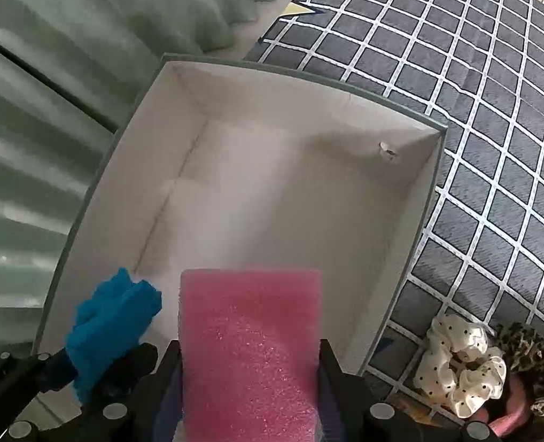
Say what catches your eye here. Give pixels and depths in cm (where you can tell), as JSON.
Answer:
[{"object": "grey checked cloth", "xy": [513, 110], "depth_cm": 25.6}, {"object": "leopard scrunchie", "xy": [533, 352]}, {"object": "blue cloth", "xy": [108, 324], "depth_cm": 14.4}, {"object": "pink foam block", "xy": [251, 362], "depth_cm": 9.9}, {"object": "white dotted scrunchie", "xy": [460, 367], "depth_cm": 19.1}]

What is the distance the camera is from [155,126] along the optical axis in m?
0.238

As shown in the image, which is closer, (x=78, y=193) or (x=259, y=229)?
(x=259, y=229)

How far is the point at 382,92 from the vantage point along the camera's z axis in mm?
283

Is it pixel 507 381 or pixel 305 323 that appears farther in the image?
pixel 507 381

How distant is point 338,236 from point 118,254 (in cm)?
17.8

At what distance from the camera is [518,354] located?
0.178 meters

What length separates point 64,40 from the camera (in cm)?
52.3

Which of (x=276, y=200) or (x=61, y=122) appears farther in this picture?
(x=61, y=122)

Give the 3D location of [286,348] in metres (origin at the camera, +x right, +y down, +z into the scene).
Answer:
(0.005, 0.041, 0.100)

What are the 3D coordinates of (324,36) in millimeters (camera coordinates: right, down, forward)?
(57, -197, 307)

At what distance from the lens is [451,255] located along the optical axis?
23.9cm

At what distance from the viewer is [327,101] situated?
0.205 m

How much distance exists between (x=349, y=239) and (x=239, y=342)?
173 mm

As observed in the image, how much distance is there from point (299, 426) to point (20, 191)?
797mm

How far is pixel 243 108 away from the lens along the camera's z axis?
0.262 metres

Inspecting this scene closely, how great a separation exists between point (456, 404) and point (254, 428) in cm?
17.2

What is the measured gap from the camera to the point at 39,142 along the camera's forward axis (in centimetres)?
60.1
